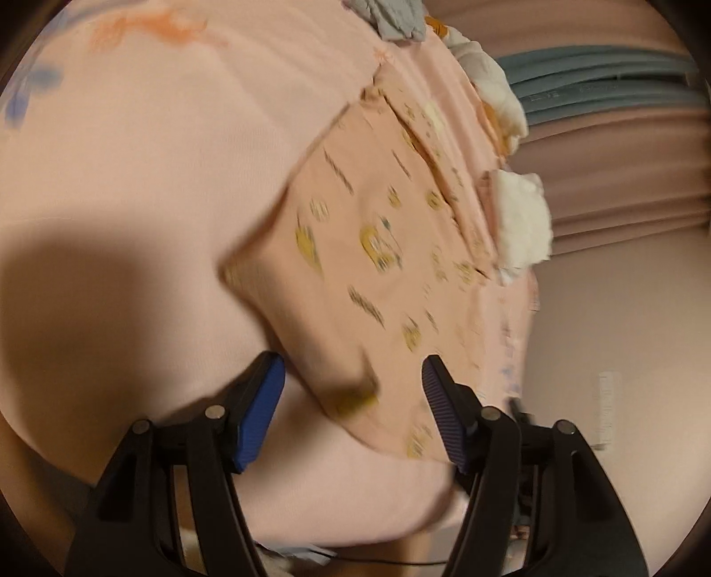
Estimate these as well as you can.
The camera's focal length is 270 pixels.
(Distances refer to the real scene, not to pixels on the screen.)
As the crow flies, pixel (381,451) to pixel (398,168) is 0.239 m.
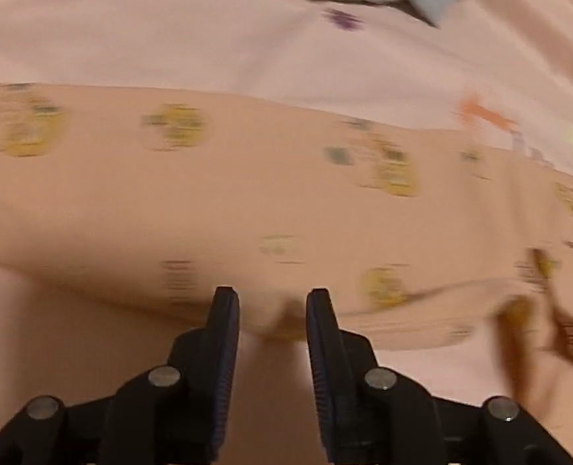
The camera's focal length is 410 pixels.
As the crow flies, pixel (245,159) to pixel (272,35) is 0.101 m.
